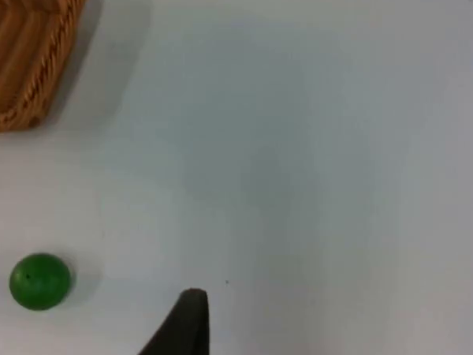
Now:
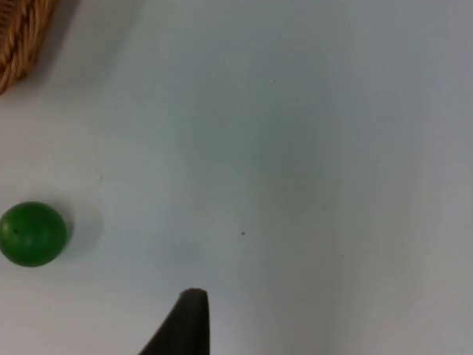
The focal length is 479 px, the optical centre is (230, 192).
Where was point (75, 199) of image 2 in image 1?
[79, 251]
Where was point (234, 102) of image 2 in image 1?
[220, 169]
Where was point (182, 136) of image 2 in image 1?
[175, 197]
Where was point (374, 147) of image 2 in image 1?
[341, 207]
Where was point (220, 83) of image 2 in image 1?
[208, 153]
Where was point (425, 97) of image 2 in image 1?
[382, 166]
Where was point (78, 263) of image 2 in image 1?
[79, 309]
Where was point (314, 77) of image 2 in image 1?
[289, 149]
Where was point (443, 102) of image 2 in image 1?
[397, 170]
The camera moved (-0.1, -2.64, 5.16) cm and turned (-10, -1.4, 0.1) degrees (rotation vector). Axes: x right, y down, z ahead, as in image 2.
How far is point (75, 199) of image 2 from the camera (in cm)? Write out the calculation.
In image 1: (79, 251)
Lens distortion: small
Corrected for the turn = (79, 251) rotated by (10, 1.4, -0.1) degrees = (93, 167)
Shift in y = 167 − 199 = -32 px
Pixels from centre = 167 − 192 = -25 px
Depth = (focal length × move down − pixels from centre × move ahead) ÷ shift = (479 × (-2.64) − (-25) × 5.16) ÷ (-32) = (-1264.56 − (-129)) ÷ (-32) = -1135.56 ÷ (-32) = 35.5 cm
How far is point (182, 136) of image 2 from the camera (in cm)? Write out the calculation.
In image 1: (175, 197)
Lens distortion: small
Corrected for the turn = (175, 197) rotated by (10, 1.4, -0.1) degrees = (186, 113)
Shift in y = 113 − 136 = -23 px
Pixels from centre = 113 − 192 = -79 px
Depth = (focal length × move down − pixels from centre × move ahead) ÷ shift = (479 × (-2.64) − (-79) × 5.16) ÷ (-23) = (-1264.56 − (-407.64)) ÷ (-23) = -856.92 ÷ (-23) = 37.3 cm
